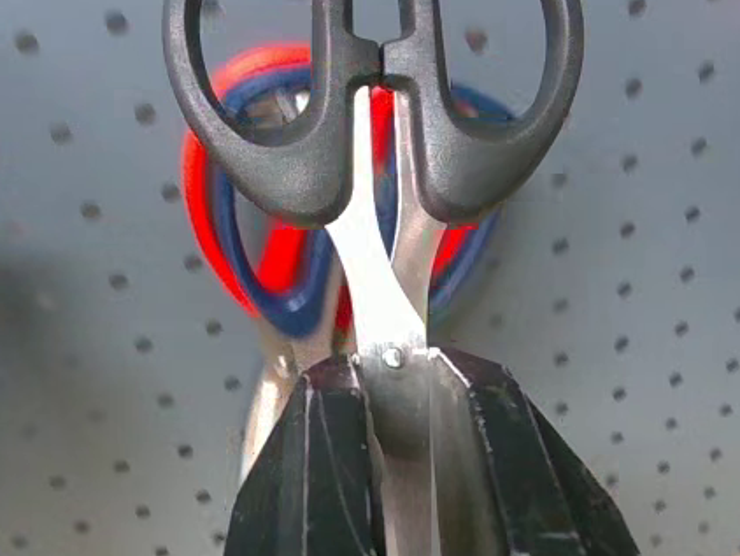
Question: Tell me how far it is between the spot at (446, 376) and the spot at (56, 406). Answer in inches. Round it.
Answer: about 8 inches

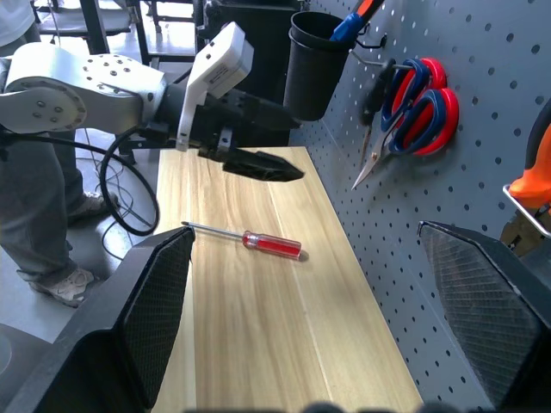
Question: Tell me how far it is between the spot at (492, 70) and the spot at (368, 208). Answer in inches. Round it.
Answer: about 9 inches

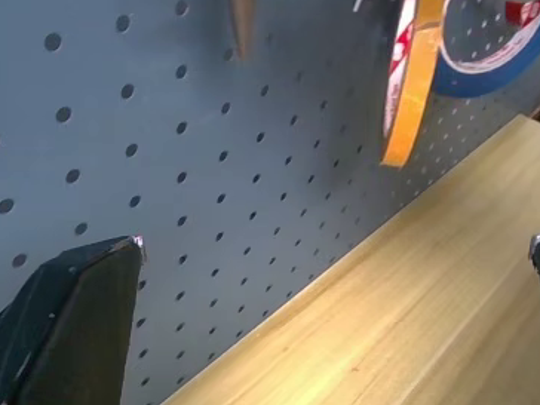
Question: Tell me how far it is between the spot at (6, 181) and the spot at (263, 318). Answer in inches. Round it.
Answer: about 8 inches

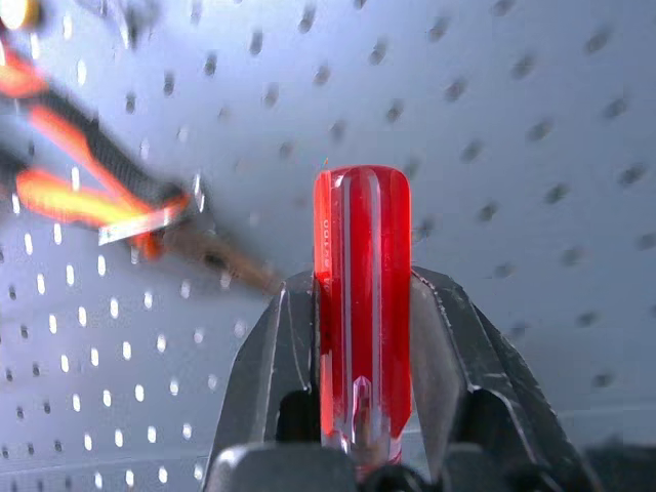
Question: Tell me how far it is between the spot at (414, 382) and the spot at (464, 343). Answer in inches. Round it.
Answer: about 1 inch

